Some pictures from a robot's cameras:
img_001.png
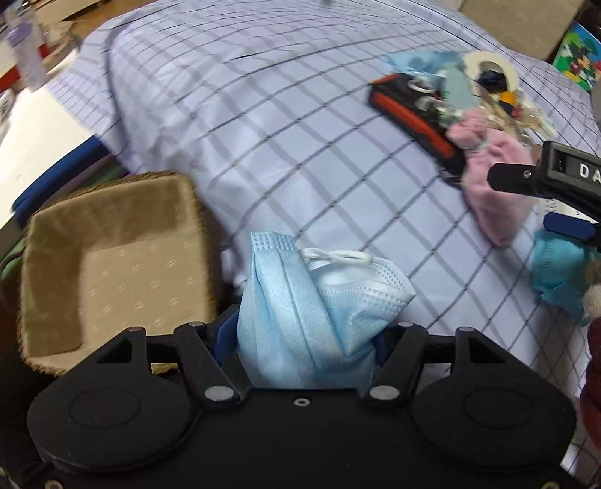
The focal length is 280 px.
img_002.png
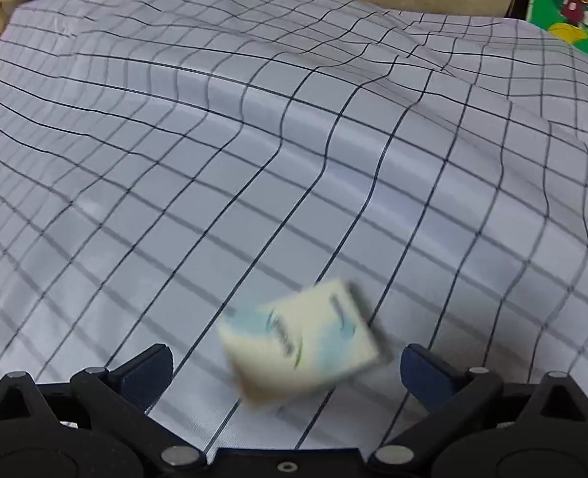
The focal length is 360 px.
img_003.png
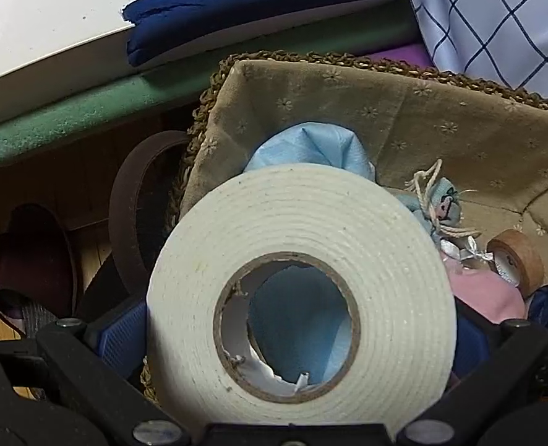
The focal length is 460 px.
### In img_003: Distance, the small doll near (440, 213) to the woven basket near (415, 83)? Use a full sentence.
The segment joining the small doll near (440, 213) and the woven basket near (415, 83) has a length of 6.9 centimetres.

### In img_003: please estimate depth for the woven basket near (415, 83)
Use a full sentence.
The scene depth at the woven basket near (415, 83) is 21.5 centimetres.

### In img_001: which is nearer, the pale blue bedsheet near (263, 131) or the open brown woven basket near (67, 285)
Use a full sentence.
Weighing the pale blue bedsheet near (263, 131) against the open brown woven basket near (67, 285) for camera distance, the nearer is the pale blue bedsheet.

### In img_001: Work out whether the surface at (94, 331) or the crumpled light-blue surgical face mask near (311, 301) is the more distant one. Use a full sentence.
Given the surface at (94, 331) and the crumpled light-blue surgical face mask near (311, 301), the farther one from the lens is the surface at (94, 331).

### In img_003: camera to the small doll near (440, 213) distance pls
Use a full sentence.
The image puts the small doll near (440, 213) at a depth of 23.2 centimetres.

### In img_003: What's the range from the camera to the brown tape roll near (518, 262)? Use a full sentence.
The camera is separated from the brown tape roll near (518, 262) by 23.5 centimetres.

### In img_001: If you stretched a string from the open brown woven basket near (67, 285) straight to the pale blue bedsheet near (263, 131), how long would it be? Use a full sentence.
The open brown woven basket near (67, 285) and the pale blue bedsheet near (263, 131) are 30.5 centimetres apart.

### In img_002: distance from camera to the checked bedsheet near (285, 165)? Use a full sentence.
Along the camera's viewing axis, the checked bedsheet near (285, 165) is 27.3 centimetres out.

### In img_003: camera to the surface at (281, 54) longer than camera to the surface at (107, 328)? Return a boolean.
true

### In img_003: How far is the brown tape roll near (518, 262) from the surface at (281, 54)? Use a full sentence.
The Euclidean distance from the brown tape roll near (518, 262) to the surface at (281, 54) measures 17.3 centimetres.

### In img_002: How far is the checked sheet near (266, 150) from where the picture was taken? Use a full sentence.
The estimated depth of the checked sheet near (266, 150) from the camera is 28.1 centimetres.

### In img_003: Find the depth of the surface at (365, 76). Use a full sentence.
The distance between the lens and the surface at (365, 76) is 21.8 centimetres.

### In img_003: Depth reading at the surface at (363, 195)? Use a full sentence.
The range from the camera to the surface at (363, 195) is 11.5 centimetres.

